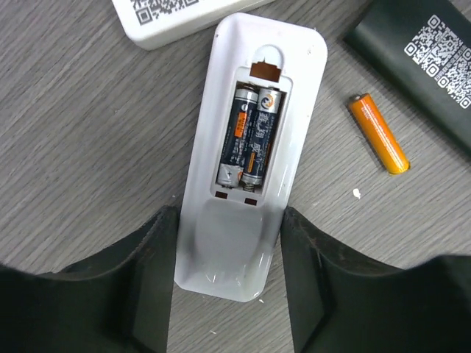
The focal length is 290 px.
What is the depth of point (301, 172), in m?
0.148
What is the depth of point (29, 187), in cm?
14.8
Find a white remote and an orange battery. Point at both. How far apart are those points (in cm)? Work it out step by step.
White remote: at (250, 66), depth ≈ 12.0 cm
Orange battery: at (379, 132), depth ≈ 13.7 cm
Offset in the image plane ≈ 6.7 cm
Depth offset = 13.7 - 12.0 = 1.7 cm
Distance = √(offset in the image plane² + depth offset²) = √(6.7² + 1.7²) = 6.9 cm
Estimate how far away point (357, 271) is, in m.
0.067
